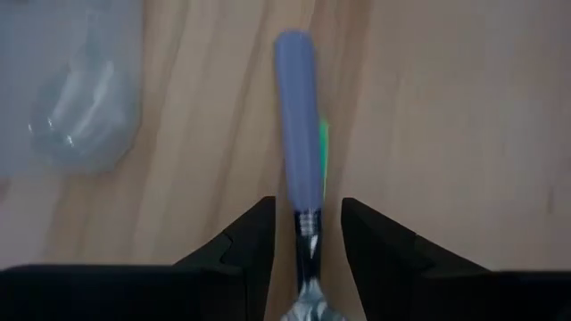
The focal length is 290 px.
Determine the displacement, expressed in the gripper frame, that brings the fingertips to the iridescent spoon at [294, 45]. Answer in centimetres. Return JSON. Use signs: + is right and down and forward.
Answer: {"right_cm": -1, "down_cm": -6, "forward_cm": 4}
